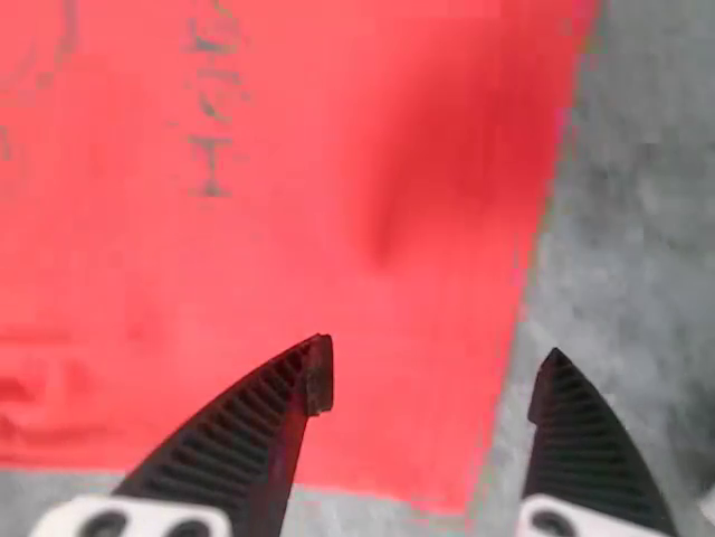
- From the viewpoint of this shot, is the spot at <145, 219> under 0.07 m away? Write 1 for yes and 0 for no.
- 0
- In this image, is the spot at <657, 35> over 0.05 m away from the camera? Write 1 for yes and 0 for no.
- 1
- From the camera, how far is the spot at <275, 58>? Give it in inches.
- Approximately 5.1 in.
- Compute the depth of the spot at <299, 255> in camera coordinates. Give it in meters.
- The camera is 0.149 m from the spot at <299, 255>.
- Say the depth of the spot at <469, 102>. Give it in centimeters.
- It's roughly 13.3 cm from the lens.
